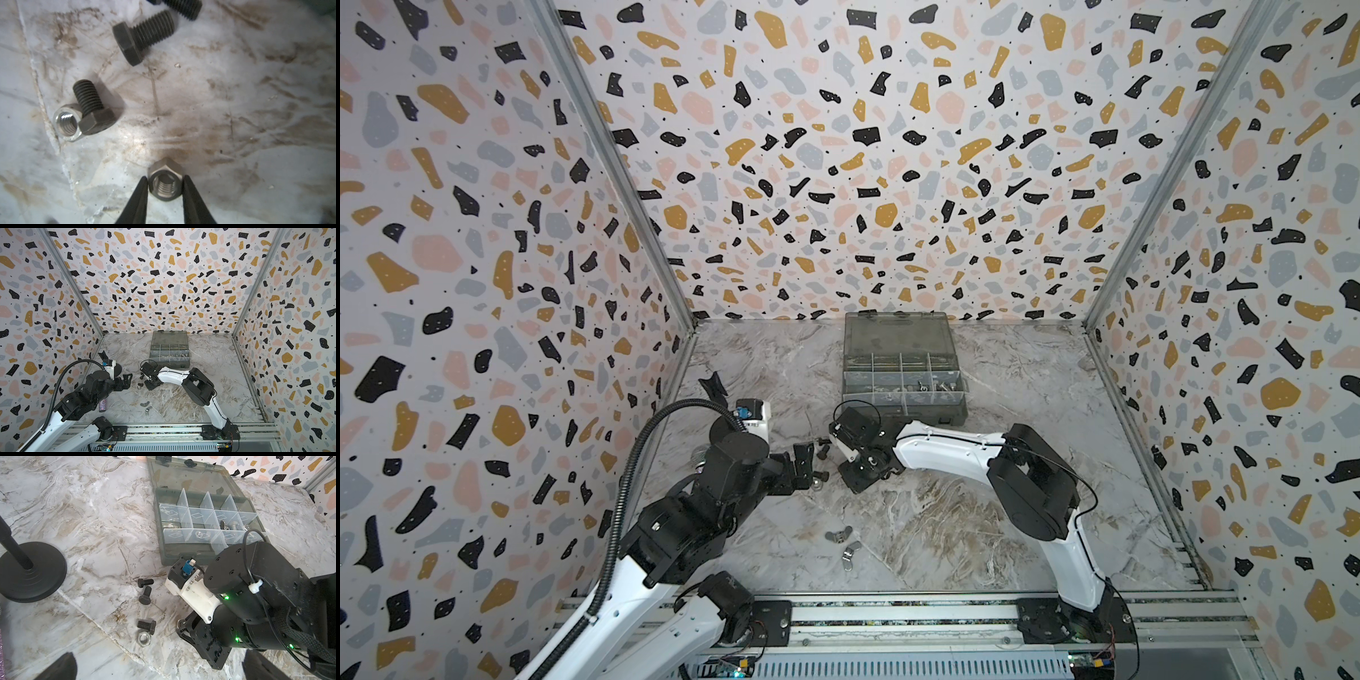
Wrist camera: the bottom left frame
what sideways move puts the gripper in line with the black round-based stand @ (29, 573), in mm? It's 235 millimetres to the left.
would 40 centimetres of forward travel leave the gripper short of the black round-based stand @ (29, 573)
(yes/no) no
